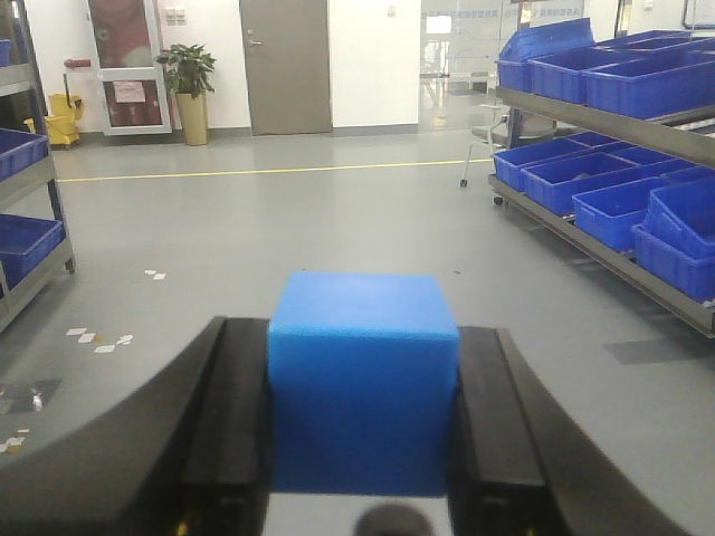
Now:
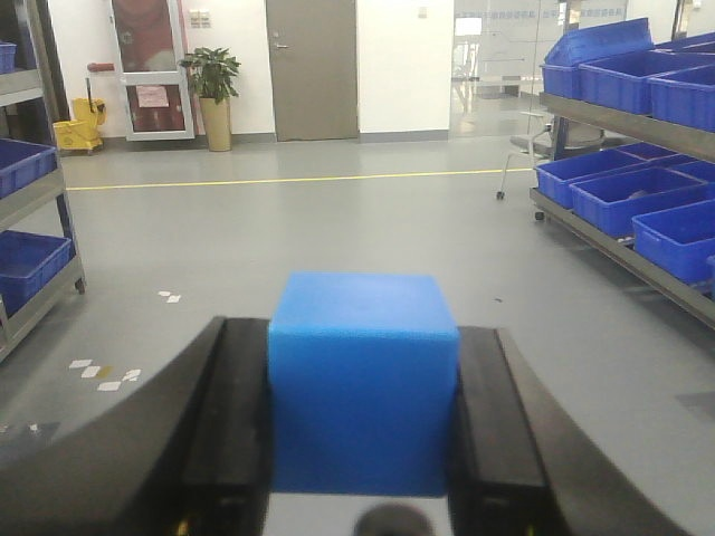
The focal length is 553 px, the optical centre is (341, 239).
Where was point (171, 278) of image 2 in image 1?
[156, 259]
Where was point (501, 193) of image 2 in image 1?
[464, 181]
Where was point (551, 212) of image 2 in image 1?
[508, 197]
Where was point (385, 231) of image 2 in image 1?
[357, 216]
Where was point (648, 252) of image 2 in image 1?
[586, 226]
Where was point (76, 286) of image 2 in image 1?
[66, 266]
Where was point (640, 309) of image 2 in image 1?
[581, 277]
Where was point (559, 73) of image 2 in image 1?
[511, 68]
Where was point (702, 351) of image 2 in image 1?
[630, 309]
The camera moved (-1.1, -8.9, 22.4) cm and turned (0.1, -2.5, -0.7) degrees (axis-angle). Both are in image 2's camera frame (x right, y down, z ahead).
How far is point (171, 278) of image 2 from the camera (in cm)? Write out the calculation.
Match in image 1: (156, 259)
Lens distortion: small
Corrected for the turn = (156, 259) rotated by (-0.1, 2.5, 0.7) degrees = (182, 258)
Disparity in y = 258 - 278 = -20 px
Pixels from centre = 258 - 239 = 19 px
Depth = (focal length * move down - pixels from centre * move ahead) / disparity = (553 * (-8.9) - 19 * 22.4) / (-20) = (-4921.7 - 425.6) / (-20) = -5347.3 / (-20) = 267.4 cm
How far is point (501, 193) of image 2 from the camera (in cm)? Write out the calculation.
Match in image 1: (464, 181)
Lens distortion: small
Corrected for the turn = (464, 181) rotated by (-0.1, 2.5, 0.7) degrees = (490, 183)
Disparity in x = 490 - 501 = -11 px
Pixels from centre = 490 - 341 = 149 px
Depth = (focal length * move right - pixels from centre * move ahead) / disparity = (553 * (-1.1) - 149 * 22.4) / (-11) = (-608.3 - 3337.6) / (-11) = -3945.9 / (-11) = 358.7 cm
